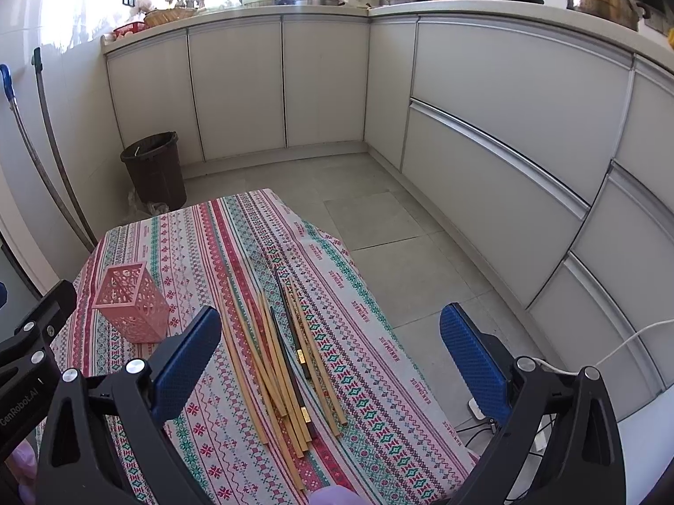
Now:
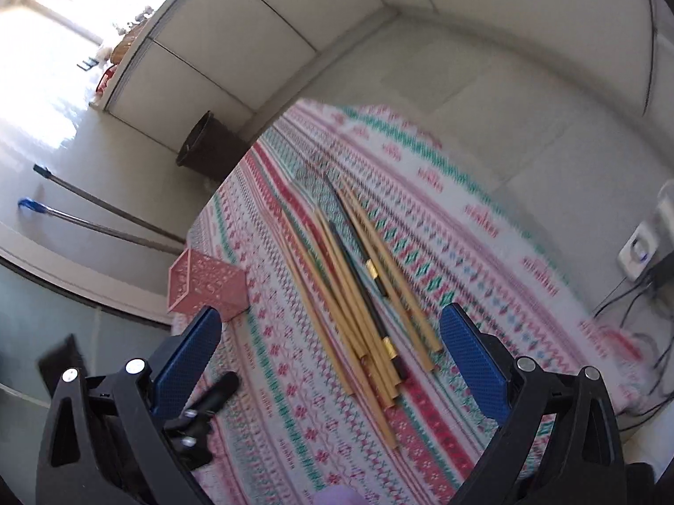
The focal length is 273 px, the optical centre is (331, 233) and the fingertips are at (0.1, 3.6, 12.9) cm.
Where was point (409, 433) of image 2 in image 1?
[313, 479]
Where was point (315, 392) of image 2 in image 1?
[227, 436]
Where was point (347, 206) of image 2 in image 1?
[289, 302]
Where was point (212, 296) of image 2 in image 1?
[145, 317]
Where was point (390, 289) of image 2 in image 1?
[313, 374]
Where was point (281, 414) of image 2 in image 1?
[183, 448]
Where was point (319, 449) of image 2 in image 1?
[222, 486]
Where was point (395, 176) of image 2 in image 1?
[334, 298]
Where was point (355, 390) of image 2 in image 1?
[268, 441]
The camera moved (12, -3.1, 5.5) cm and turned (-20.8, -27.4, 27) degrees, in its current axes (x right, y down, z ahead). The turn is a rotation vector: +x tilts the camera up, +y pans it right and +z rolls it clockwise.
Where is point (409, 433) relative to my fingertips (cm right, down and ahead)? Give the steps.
Same point in image 1: (313, 479)
Lens distortion: too large to triangulate
Estimated depth ~ 17.3 cm
Right of the camera ~ 6.4 cm
Down from the camera ~ 16.5 cm
From the fingertips = (right, down, depth) - fingertips = (6.4, 16.5, 17.3) - (0.1, 3.6, 12.9) = (6.3, 12.9, 4.4) cm
Would the fingertips close on that exact spot? no
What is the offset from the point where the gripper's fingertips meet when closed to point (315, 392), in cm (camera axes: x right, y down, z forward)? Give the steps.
Same point in image 1: (227, 436)
Lens distortion: significant, but it mostly cancels in the depth
With the camera's turn undone = (227, 436) rotated by (20.8, 27.4, -27) degrees = (430, 305)
Parallax in x = 430 - 315 = 115 px
Pixels from centre = 430 - 331 = 99 px
Depth = (focal length * move right - pixels from centre * move ahead) / parallax = (273 * 12 - 99 * 5.5) / 115 = (3276 - 544.5) / 115 = 2731.5 / 115 = 23.8 cm
Right of the camera ~ -1.6 cm
Down from the camera ~ 15.9 cm
From the fingertips = (right, down, depth) - fingertips = (-1.6, 15.9, 23.8) - (0.1, 3.6, 12.9) = (-1.7, 12.3, 10.9) cm
Would the fingertips close on that exact spot? no
